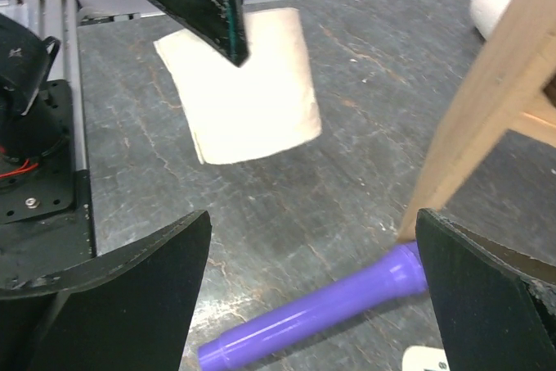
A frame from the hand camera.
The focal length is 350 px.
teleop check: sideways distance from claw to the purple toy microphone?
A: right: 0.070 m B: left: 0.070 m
A

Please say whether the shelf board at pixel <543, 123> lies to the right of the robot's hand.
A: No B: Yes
B

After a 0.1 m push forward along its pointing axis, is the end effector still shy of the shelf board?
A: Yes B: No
B

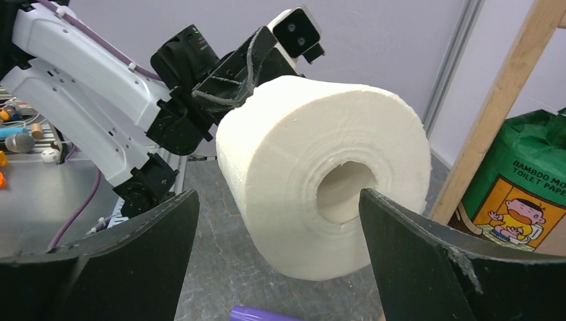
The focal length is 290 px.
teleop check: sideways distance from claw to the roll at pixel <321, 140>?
right: 0.019 m

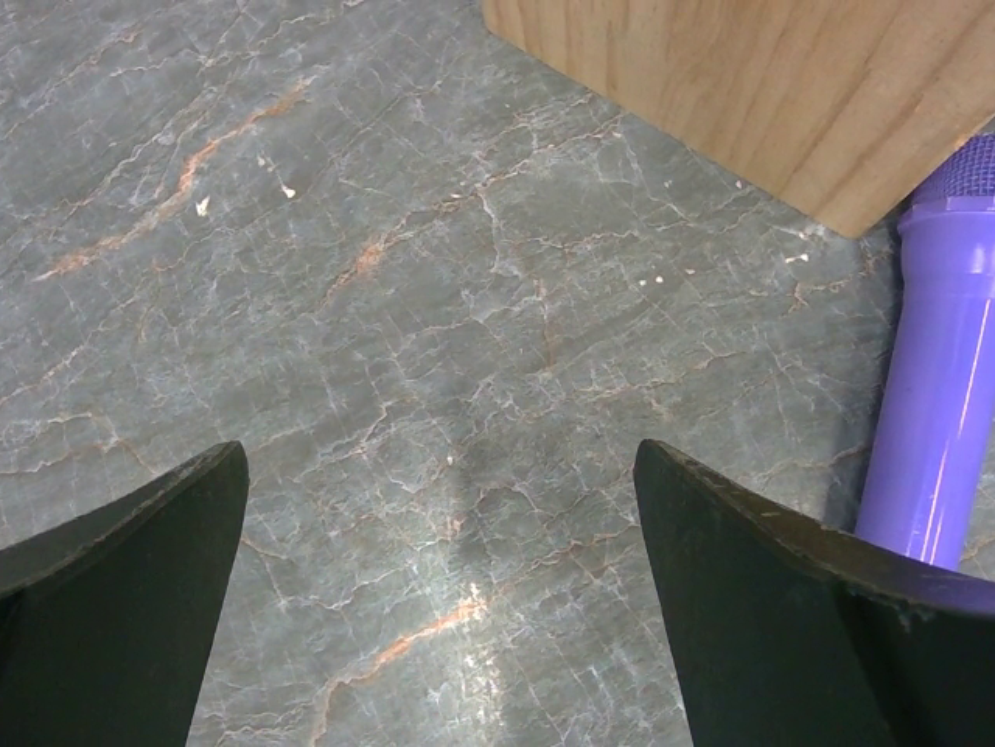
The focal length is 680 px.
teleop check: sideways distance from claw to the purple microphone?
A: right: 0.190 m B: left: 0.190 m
A

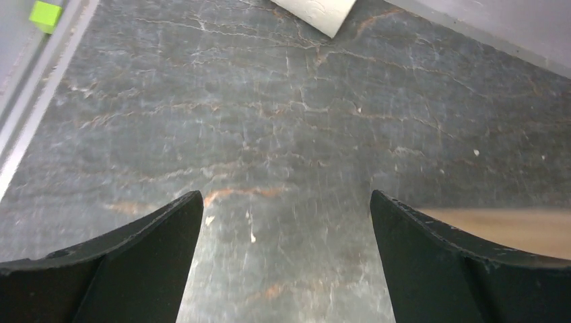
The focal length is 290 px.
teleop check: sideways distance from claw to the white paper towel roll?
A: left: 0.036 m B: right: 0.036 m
B

